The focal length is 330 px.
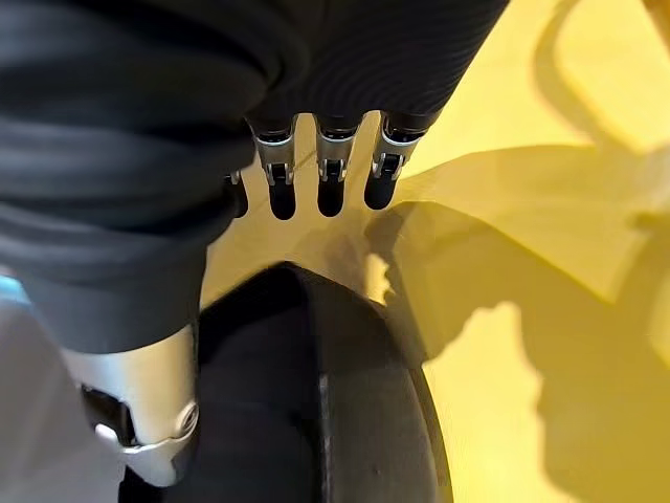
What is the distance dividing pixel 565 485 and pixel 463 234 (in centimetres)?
12.8

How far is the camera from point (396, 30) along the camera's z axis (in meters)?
0.067

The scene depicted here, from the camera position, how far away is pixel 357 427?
13.8cm

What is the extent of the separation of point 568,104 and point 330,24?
168 mm

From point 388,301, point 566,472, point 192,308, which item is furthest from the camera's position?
point 388,301

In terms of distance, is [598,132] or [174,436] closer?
[174,436]

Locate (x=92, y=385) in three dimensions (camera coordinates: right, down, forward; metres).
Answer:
(-0.052, 0.027, 0.075)

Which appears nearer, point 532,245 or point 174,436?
point 174,436

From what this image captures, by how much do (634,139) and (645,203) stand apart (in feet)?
0.099

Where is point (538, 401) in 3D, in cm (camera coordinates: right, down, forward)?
(10.2, 6.2, 15.4)

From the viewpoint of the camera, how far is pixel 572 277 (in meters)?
0.156

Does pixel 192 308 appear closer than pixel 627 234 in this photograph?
Yes

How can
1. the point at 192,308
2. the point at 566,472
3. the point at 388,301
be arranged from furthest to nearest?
the point at 388,301, the point at 566,472, the point at 192,308

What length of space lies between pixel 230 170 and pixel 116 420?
0.218 ft

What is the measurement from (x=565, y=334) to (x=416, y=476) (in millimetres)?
94

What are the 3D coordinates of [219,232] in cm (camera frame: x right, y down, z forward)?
(-2.0, -0.7, 6.5)

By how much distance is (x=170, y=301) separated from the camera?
6.7 cm

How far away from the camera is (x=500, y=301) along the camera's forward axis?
175mm

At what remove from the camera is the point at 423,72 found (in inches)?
3.16

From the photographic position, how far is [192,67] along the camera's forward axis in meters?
0.047

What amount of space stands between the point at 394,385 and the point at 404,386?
0.40 inches

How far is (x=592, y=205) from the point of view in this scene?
157mm

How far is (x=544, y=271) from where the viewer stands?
16.3 centimetres
